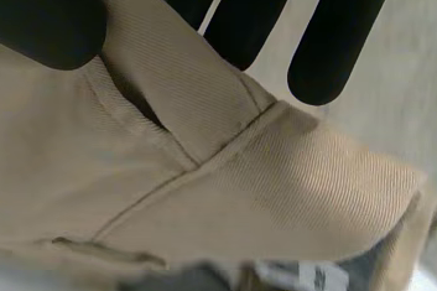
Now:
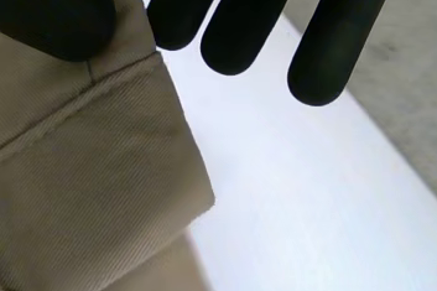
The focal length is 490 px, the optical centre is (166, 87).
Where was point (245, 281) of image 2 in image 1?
out of view
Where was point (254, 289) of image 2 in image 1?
out of view
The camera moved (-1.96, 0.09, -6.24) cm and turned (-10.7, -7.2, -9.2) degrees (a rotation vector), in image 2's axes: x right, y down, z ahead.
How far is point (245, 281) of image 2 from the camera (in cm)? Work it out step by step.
Match in image 1: out of view, so can't triangulate
Depth by eye ≈ 31.9 cm
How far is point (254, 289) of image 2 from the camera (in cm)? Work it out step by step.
Match in image 1: out of view, so can't triangulate
Depth by eye ≈ 31.9 cm
